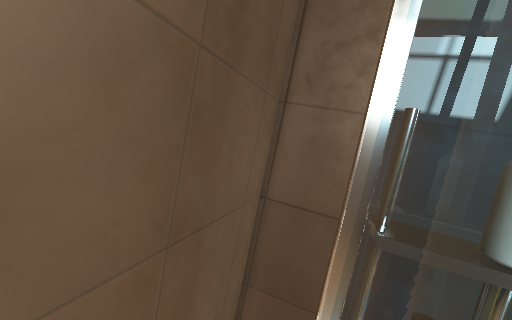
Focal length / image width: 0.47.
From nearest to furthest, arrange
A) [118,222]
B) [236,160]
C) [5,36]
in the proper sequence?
1. [5,36]
2. [118,222]
3. [236,160]

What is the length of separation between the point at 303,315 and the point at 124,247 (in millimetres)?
656

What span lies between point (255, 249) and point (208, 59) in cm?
61.4

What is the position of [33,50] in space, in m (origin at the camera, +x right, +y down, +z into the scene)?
(-0.156, -0.077, 0.173)

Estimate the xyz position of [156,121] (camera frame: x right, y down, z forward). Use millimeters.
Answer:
(-120, -46, 296)

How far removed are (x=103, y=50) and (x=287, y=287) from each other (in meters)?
0.77

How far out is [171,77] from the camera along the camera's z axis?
303mm

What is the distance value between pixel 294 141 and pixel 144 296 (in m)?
0.53

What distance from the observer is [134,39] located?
0.801 ft

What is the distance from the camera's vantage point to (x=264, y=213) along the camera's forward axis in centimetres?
77.6

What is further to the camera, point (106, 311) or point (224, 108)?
point (224, 108)

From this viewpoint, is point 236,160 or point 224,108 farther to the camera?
point 236,160

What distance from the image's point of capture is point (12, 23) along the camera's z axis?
6.28 inches

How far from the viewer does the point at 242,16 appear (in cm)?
43.0

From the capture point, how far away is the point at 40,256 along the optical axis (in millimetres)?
208

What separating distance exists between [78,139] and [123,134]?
0.05m

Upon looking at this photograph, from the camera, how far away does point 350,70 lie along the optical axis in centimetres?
67.3

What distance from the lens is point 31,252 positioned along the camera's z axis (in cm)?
20.0

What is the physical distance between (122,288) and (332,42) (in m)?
0.72

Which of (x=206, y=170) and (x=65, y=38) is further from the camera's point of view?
(x=206, y=170)

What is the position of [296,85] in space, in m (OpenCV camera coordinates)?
(0.119, -0.219, 0.725)

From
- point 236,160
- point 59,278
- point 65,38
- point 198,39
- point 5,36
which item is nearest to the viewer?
point 5,36

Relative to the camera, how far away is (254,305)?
80.1 cm
